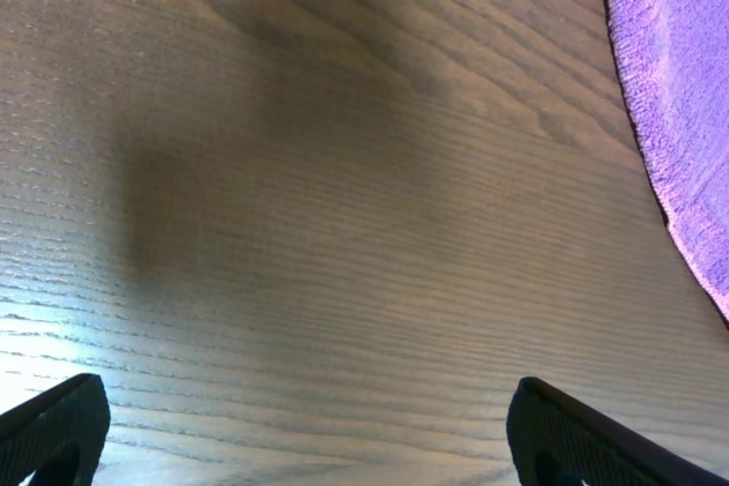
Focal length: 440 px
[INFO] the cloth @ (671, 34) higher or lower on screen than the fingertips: higher
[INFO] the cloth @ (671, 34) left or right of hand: right
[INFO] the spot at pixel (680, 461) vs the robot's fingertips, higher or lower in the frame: lower
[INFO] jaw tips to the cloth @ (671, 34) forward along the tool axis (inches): 8.5
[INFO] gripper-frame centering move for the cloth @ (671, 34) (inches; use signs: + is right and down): [8.6, -2.8]
